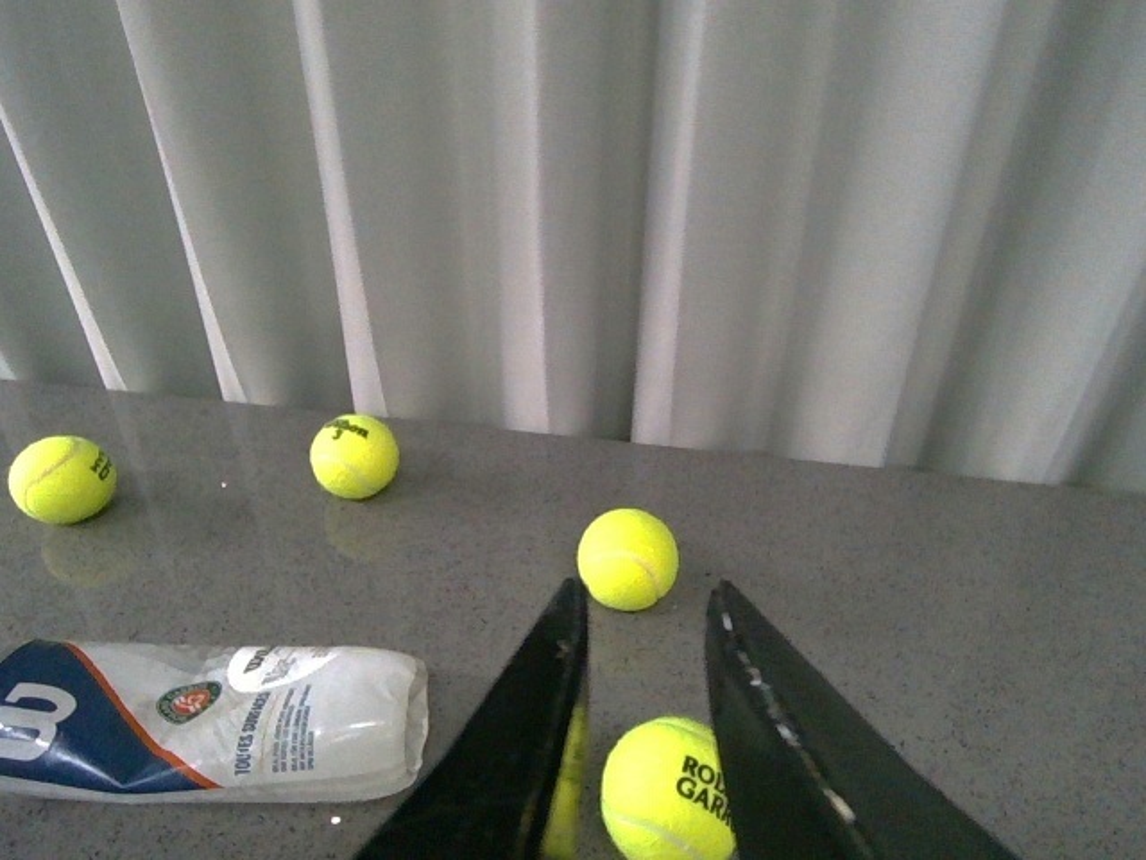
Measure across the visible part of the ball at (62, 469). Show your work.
Actual size ≈ 6.7 cm
Edges: (62, 436), (62, 524)
Size in the image = 524 - 436 = 88 px
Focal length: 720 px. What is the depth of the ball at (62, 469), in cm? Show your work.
Distance = focal length * actual size / size in the image = 720 * 6.7 / 88 = 54.8 cm
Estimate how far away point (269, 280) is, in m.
0.673
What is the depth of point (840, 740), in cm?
6.8
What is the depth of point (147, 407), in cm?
71.7
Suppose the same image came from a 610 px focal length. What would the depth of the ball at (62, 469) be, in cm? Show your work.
Distance = focal length * actual size / size in the image = 610 * 6.7 / 88 = 46.4 cm
